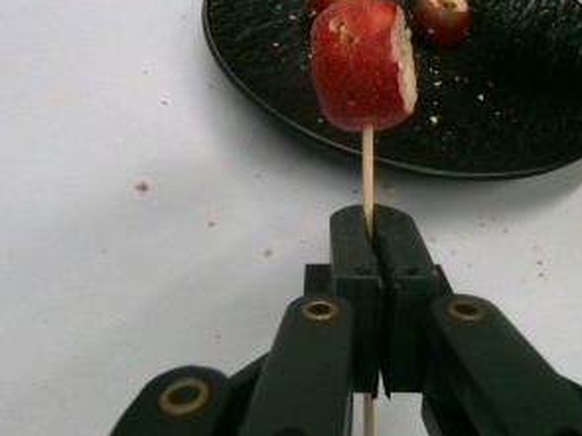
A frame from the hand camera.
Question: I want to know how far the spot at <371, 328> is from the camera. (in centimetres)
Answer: 7.8 centimetres

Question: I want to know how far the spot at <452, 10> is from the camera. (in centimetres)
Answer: 20.9 centimetres

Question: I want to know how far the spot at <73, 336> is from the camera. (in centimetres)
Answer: 13.6 centimetres

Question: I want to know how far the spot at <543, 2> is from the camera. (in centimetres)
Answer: 23.4 centimetres

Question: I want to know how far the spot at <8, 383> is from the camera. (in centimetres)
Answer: 12.8 centimetres

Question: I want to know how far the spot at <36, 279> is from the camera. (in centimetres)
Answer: 14.6 centimetres

